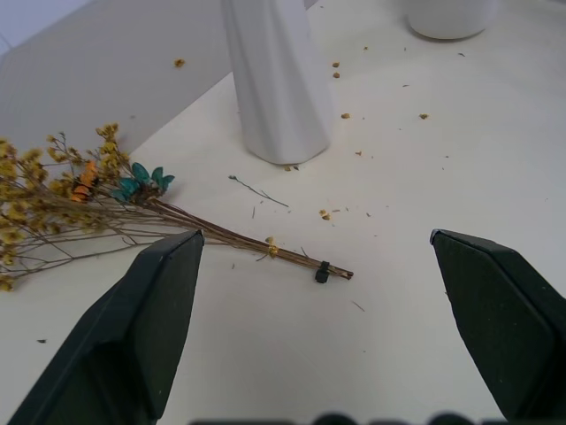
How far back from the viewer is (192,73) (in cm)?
38.7

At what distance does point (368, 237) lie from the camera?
0.240 m

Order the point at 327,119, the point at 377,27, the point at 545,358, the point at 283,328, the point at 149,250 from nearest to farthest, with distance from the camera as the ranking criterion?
the point at 545,358 → the point at 149,250 → the point at 283,328 → the point at 327,119 → the point at 377,27

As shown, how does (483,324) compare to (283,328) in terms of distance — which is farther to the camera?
(283,328)

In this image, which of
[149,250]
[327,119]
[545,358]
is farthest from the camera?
[327,119]

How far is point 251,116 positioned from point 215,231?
8.9cm

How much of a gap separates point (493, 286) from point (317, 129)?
212 mm

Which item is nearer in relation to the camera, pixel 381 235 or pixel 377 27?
pixel 381 235

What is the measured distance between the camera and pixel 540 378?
0.205 feet

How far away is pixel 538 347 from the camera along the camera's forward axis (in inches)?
2.45

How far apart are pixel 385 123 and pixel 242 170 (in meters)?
0.127

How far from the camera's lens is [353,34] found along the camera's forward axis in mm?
376

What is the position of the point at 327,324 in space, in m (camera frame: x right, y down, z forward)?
(0.026, 0.067, 0.213)

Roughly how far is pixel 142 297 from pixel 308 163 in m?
0.233

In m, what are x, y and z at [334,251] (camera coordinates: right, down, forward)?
(0.034, 0.025, 0.239)

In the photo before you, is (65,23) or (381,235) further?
(65,23)

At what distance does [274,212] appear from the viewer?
26.6 cm

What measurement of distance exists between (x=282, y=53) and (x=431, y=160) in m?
0.136

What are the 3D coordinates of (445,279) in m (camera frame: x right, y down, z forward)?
(0.045, 0.018, 0.098)

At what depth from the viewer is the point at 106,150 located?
317 mm

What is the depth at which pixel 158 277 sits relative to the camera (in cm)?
7.2

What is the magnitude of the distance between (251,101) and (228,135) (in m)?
0.081

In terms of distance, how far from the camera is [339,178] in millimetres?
272
